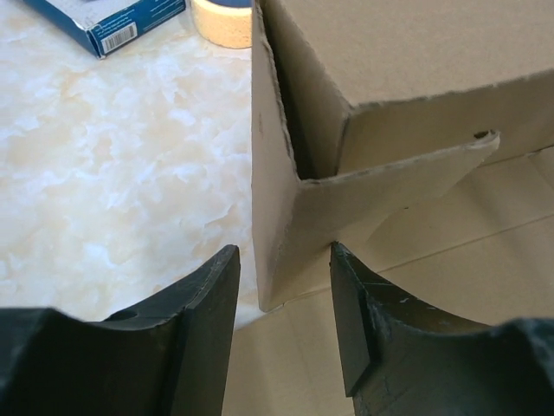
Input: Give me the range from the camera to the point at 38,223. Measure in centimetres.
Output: 24.5 centimetres.
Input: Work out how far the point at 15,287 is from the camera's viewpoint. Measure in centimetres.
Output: 22.4 centimetres.
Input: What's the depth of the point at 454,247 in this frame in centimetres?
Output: 24.6 centimetres.
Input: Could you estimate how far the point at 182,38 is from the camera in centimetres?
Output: 34.5 centimetres.
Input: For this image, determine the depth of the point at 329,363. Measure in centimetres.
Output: 21.6 centimetres.
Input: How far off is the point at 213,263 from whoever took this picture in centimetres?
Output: 11.7 centimetres.
